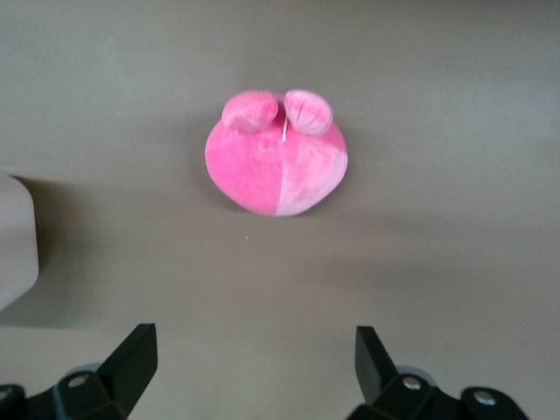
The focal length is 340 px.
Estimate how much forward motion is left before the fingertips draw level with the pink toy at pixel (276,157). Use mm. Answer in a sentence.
The forward offset of the pink toy at pixel (276,157) from the gripper's fingertips along the approach axis is 227 mm.

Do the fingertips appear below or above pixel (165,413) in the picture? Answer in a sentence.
The fingertips appear above pixel (165,413) in the picture.

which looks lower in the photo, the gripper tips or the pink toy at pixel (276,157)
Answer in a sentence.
The gripper tips are lower in the photo.

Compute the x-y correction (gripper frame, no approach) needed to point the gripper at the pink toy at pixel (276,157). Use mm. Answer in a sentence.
To line the gripper up with the pink toy at pixel (276,157), it should move 7 mm to the right and 94 mm up.

